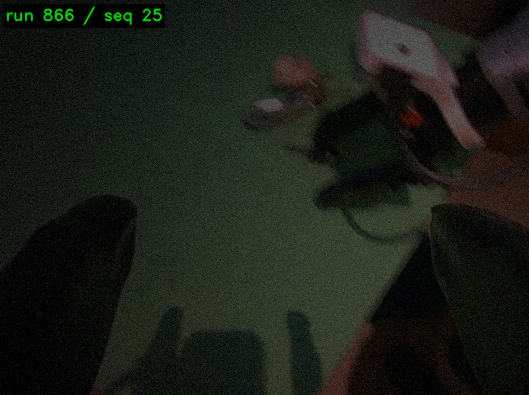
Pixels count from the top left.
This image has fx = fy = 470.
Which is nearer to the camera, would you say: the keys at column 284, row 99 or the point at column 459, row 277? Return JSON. {"value": "point at column 459, row 277"}
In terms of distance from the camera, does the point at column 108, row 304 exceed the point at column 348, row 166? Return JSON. {"value": false}
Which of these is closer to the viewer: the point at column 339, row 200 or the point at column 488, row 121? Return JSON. {"value": "point at column 488, row 121"}
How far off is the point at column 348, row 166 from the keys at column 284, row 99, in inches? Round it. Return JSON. {"value_in": 3}
